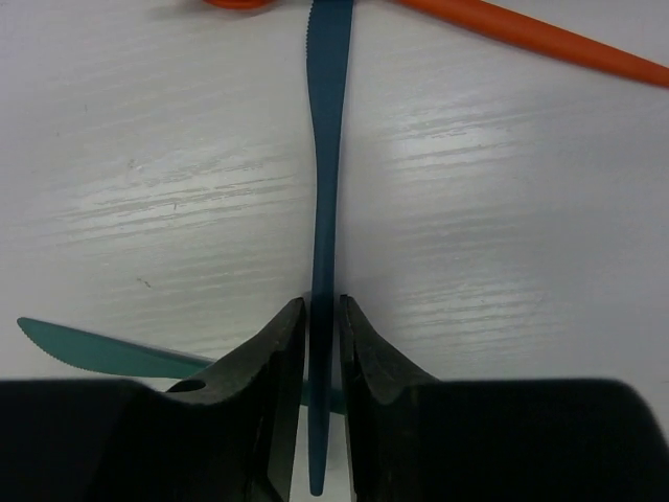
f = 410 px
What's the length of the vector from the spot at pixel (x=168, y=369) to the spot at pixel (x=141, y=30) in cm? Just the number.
12.4
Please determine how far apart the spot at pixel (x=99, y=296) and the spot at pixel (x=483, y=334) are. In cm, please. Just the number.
14.8
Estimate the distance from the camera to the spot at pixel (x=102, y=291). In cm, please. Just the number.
15.7
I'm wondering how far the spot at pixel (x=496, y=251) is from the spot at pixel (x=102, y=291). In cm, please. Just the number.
14.9
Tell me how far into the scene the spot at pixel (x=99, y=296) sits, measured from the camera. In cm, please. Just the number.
15.7
